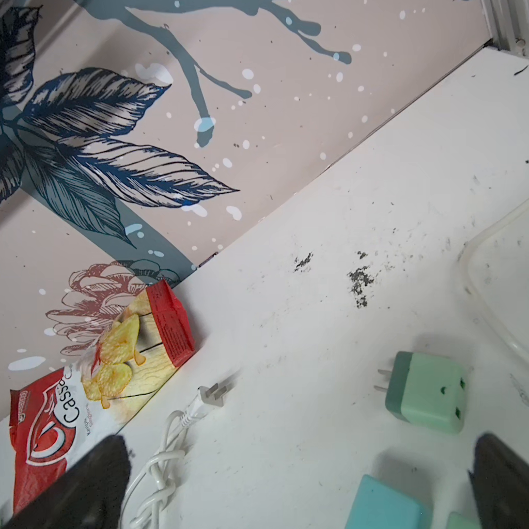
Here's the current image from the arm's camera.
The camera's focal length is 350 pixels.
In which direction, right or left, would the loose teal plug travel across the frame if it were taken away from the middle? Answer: Right
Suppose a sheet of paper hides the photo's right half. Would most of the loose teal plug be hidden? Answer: Yes
